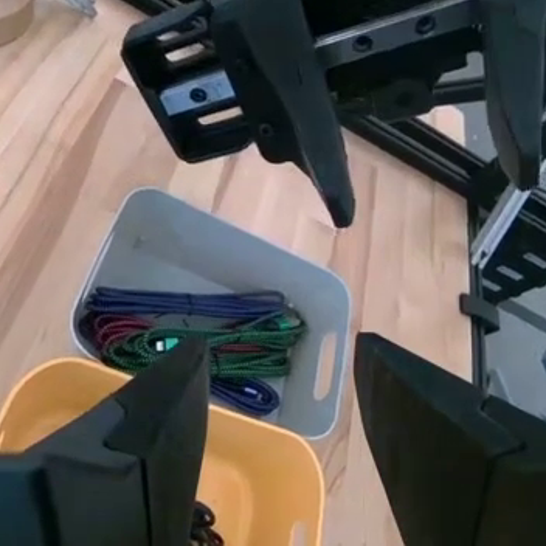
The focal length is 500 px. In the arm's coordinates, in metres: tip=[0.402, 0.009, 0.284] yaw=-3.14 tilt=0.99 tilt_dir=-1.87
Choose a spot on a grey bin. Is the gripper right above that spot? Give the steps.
Grey bin: at (176, 250)
Where the gripper would land: (72, 516)
Offset right in the picture: about 0.042 m
Offset up in the picture: about 0.201 m
Picture right, in the arm's axes = (cos(yaw), sin(yaw)) = (cos(-3.14), sin(-3.14)) = (-1.000, -0.002)
Picture up, in the arm's axes = (-sin(yaw), cos(yaw)) = (0.002, -1.000)
Move = offset right * picture right + offset up * picture up = 0.042 * (-1.000, -0.002) + 0.201 * (0.002, -1.000) = (-0.042, -0.201) m
Target = tip + move = (0.402, 0.009) + (-0.042, -0.201) = (0.360, -0.192) m
Distance to move = sqrt((-0.042)^2 + (-0.201)^2) = 0.205 m
Lined up (within 0.02 m)? 0.205 >= 0.02, so no
